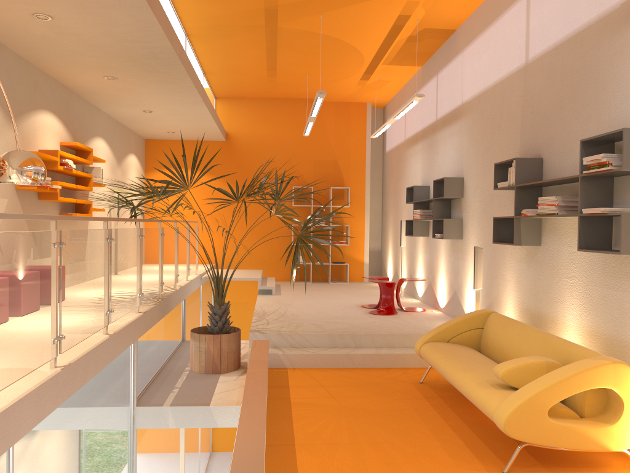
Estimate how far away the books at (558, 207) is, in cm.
432.4
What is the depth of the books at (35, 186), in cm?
581.4
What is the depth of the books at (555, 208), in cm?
432.6
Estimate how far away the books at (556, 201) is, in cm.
433.3
